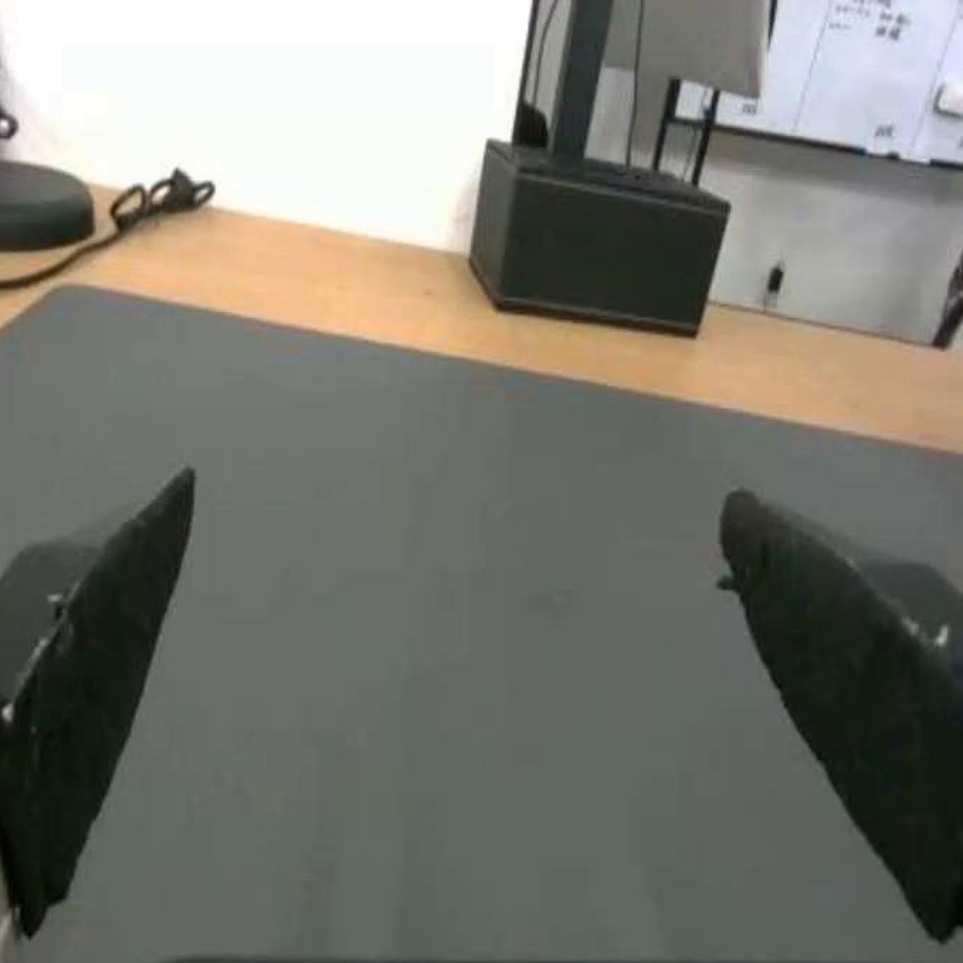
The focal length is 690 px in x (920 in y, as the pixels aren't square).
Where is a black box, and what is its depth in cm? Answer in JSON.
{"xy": [580, 238], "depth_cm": 59.9}
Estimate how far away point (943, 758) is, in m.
0.08
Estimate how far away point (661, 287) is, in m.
0.62
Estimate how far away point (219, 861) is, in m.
0.20
